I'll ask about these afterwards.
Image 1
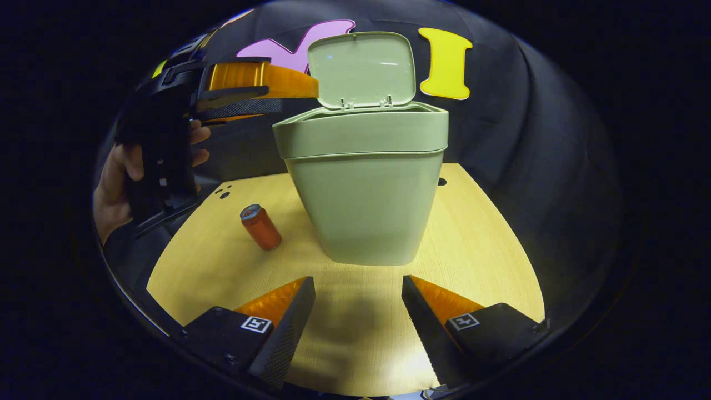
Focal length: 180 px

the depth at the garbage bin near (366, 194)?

The depth is 192 millimeters.

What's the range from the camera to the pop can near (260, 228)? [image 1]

The depth is 326 millimeters.

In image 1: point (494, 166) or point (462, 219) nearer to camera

It looks like point (462, 219) is nearer.

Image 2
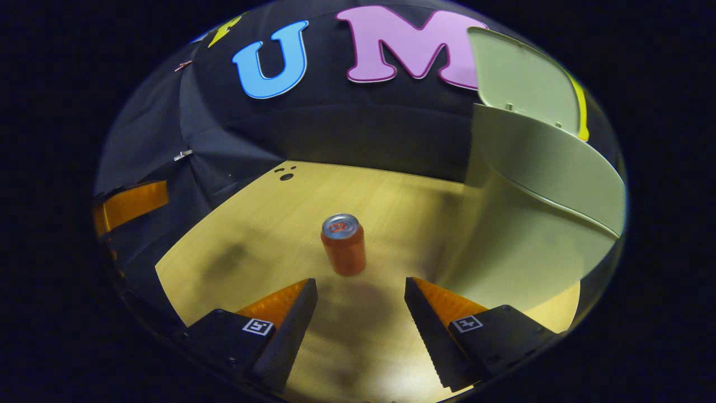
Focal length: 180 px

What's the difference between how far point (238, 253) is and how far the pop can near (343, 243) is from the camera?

It's 117 millimeters deeper.

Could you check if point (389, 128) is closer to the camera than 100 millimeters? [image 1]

no

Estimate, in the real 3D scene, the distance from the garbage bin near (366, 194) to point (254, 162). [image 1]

Just about 623 millimeters.

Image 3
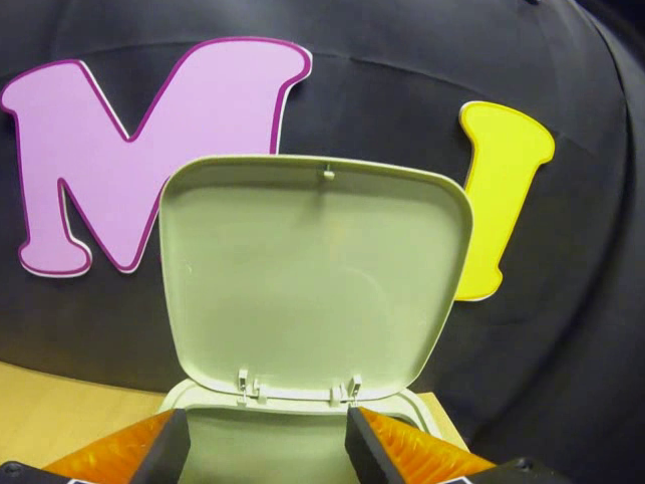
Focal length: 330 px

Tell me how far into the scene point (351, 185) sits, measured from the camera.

Roughly 177 millimeters.

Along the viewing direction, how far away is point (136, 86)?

That's 241 millimeters.

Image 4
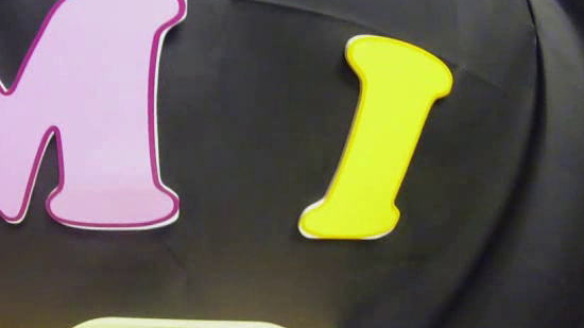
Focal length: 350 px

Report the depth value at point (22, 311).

Point (22, 311) sits about 339 millimeters away.

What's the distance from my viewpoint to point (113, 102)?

About 285 millimeters.

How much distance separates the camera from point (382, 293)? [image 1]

Estimated at 255 millimeters.

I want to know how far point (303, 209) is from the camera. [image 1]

It's roughly 479 millimeters from the lens.

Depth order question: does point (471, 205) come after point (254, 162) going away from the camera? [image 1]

no

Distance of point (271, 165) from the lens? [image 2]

It's roughly 736 millimeters from the lens.

